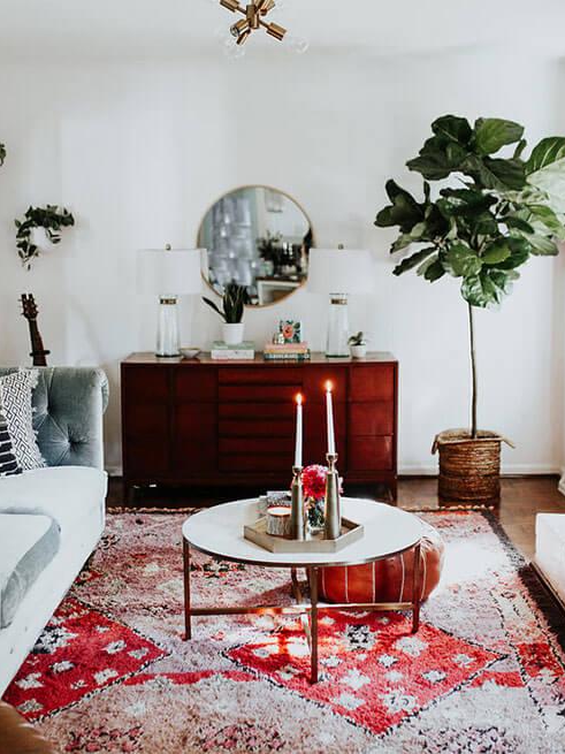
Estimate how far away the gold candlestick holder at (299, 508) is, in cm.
334.6
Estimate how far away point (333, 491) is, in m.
3.348
